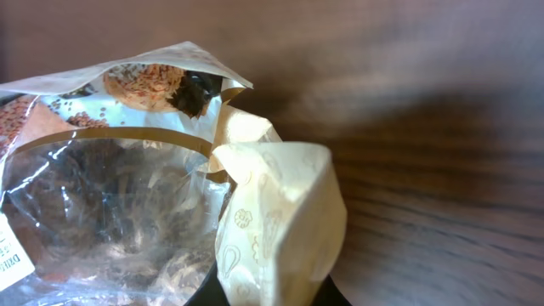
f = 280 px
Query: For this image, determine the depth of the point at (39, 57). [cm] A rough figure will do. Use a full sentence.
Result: From the viewpoint of this photo, the point at (39, 57) is 33cm away.
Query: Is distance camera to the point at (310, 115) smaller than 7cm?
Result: no
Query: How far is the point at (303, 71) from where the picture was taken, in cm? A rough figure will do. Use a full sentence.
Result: From the viewpoint of this photo, the point at (303, 71) is 14cm away.
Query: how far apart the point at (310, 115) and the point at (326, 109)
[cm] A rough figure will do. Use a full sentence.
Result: The actual distance between the point at (310, 115) and the point at (326, 109) is close to 1cm.
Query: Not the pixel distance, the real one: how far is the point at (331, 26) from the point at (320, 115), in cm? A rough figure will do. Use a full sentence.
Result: The distance from the point at (331, 26) to the point at (320, 115) is 4cm.
